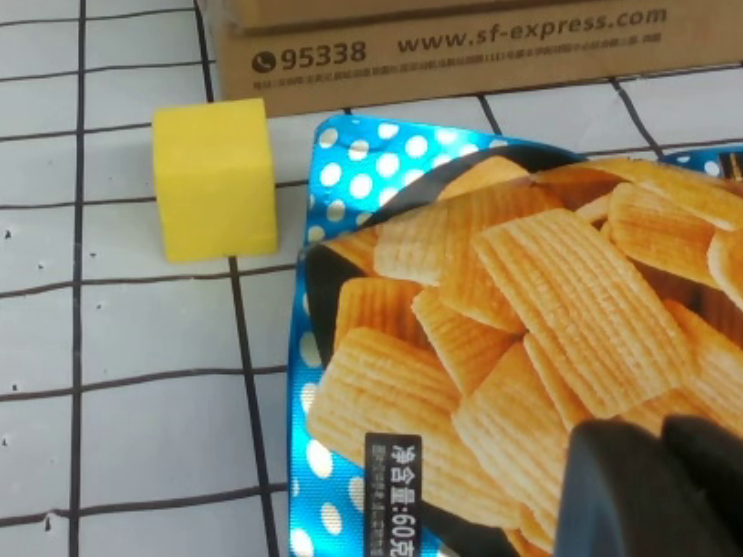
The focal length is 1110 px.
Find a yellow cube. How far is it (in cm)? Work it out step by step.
Location: (212, 150)
Edges: (206, 104), (222, 254)
Span in pixels = sqrt((222 - 206)^2 + (254 - 104)^2) = 151 px
Real span: about 4.8 cm
Distance from the camera = focal length * real span / span in pixels = 1110 * 4.8 / 151 = 35.3 cm
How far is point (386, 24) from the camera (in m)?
0.375
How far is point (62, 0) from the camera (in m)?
0.476
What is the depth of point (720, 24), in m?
0.390
